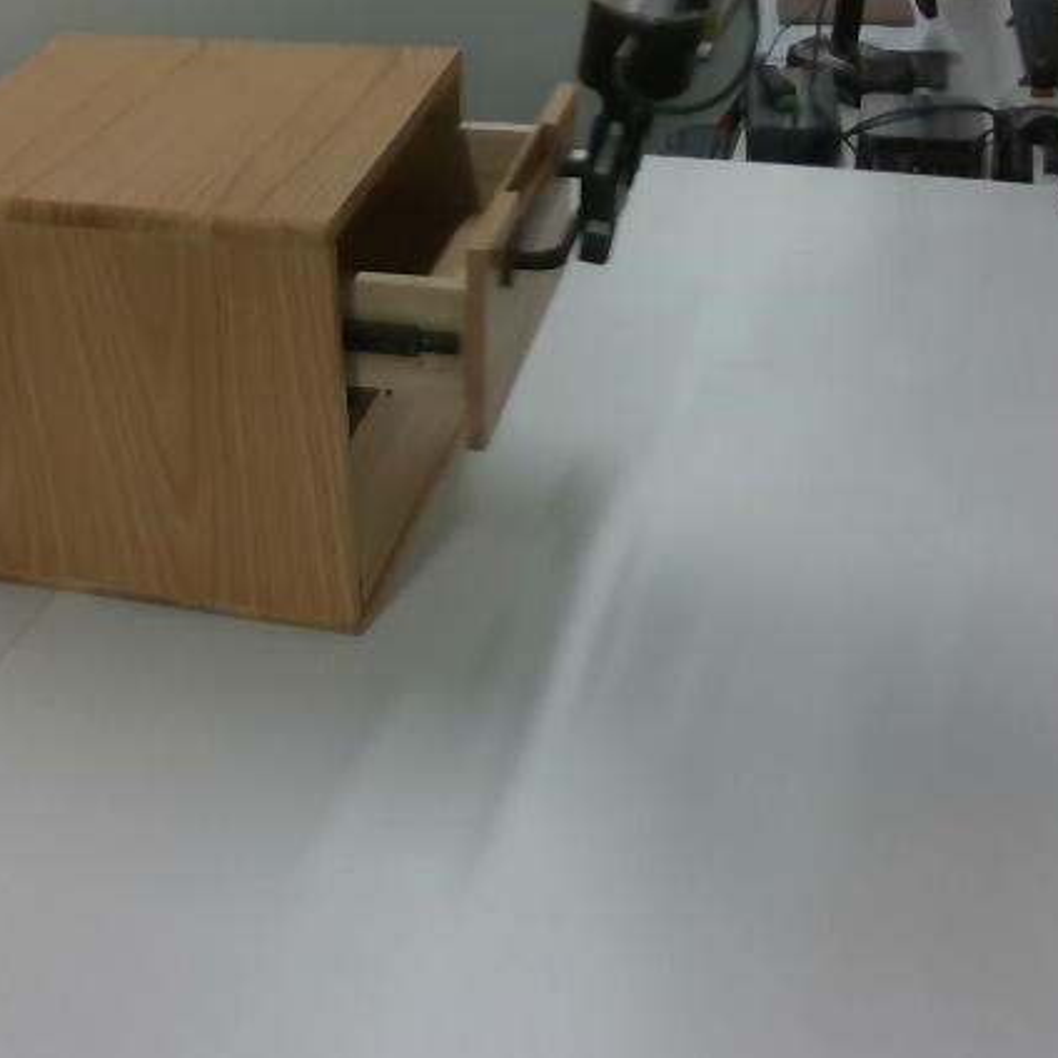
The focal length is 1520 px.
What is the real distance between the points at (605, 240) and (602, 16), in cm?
16.1
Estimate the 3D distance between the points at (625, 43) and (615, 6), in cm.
2.4
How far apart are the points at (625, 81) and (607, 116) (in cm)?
2.6
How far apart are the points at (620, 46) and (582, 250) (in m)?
0.155
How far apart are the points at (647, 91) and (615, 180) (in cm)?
5.9
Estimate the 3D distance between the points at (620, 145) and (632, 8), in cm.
9.0
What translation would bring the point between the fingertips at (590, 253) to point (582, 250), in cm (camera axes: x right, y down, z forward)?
-0.7, 0.1, -1.2
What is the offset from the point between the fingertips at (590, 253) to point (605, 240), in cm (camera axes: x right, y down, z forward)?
0.8, -0.5, -1.6
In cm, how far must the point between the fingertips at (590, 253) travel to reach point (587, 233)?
2.5
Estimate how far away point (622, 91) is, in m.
0.972
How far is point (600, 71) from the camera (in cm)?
97.3
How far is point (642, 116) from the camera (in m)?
1.023
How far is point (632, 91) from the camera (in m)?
0.971
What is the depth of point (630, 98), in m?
0.974
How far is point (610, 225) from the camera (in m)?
1.059
